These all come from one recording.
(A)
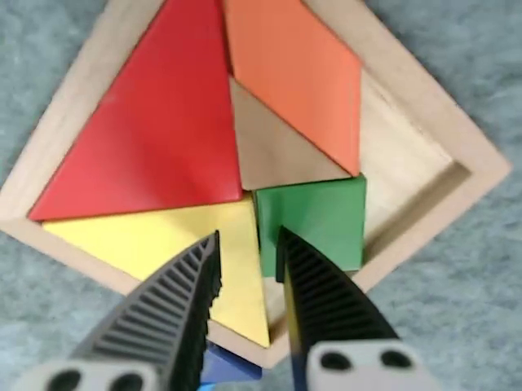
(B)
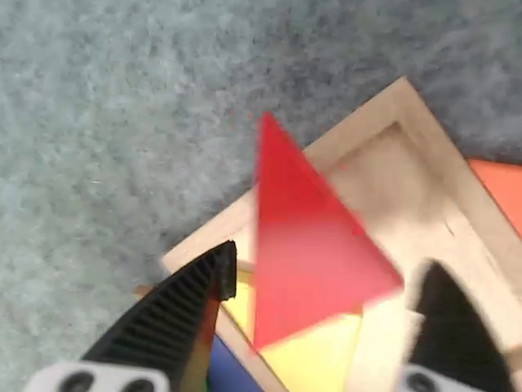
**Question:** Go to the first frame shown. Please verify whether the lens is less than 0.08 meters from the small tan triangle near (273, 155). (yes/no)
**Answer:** no

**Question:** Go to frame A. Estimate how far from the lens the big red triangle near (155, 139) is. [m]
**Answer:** The image puts the big red triangle near (155, 139) at a depth of 0.117 meters.

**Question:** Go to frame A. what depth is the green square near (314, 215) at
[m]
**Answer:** The range from the camera to the green square near (314, 215) is 0.131 meters.

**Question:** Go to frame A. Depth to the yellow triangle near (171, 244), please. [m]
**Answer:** The distance between the lens and the yellow triangle near (171, 244) is 0.137 meters.

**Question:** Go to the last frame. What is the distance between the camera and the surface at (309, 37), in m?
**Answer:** The image puts the surface at (309, 37) at a depth of 0.137 meters.

